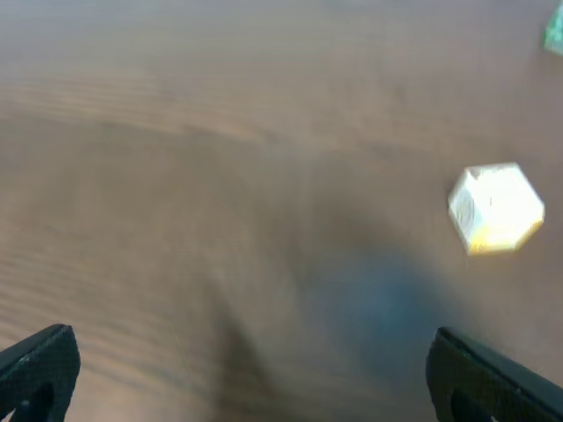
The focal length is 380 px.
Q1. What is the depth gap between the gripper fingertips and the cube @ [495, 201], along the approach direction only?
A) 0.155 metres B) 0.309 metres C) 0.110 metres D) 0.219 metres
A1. C

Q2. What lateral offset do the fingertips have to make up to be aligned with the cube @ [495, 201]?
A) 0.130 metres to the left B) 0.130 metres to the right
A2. B

